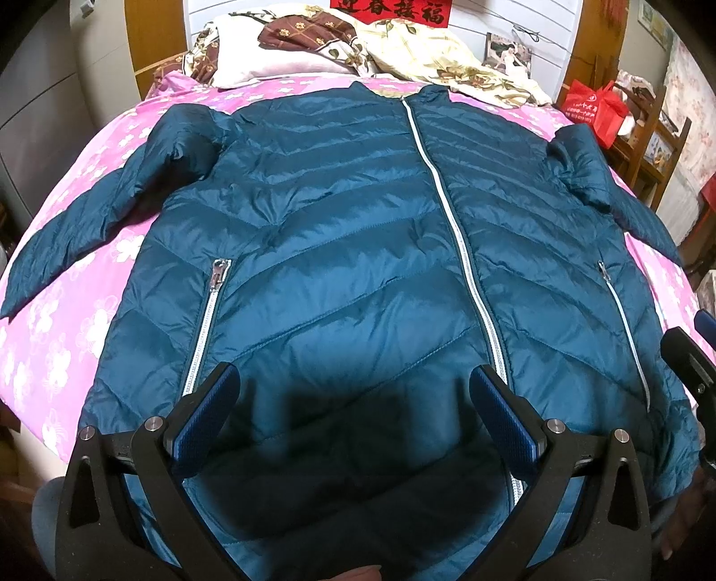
* **Euclidean the teal quilted jacket seen at (340, 267)–the spot at pixel (261, 425):** 10.4 cm
* **Euclidean the spot at pixel (243, 176)–the spot at pixel (202, 368):** 18.9 cm
* **Euclidean the spot at pixel (144, 396)–the spot at pixel (346, 111):** 40.8 cm
* **Euclidean the spot at pixel (467, 266)–the spot at pixel (461, 436):** 11.8 cm
* **farther-by the spot at pixel (467, 266) vs the spot at pixel (202, 368):** 4.7 cm
* **nearest to cam (the teal quilted jacket seen at (340, 267)|the spot at pixel (346, 111)):** the teal quilted jacket seen at (340, 267)
